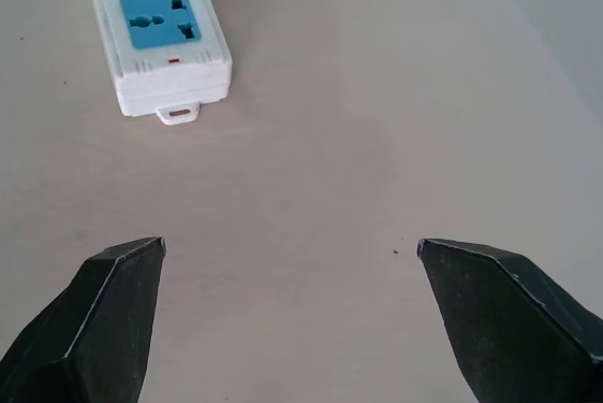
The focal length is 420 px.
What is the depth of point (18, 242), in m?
0.197
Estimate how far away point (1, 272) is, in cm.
19.1
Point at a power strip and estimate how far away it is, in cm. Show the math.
Position in the image: (170, 60)
Edges: (104, 44), (216, 15)
Apparent size = √((216 - 104)² + (44 - 15)²) = 116 px
Physical size ≈ 5.7 cm
Distance = focal length × physical size / apparent size = 420 × 5.7 / 116 = 20.6 cm
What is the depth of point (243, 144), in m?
0.239
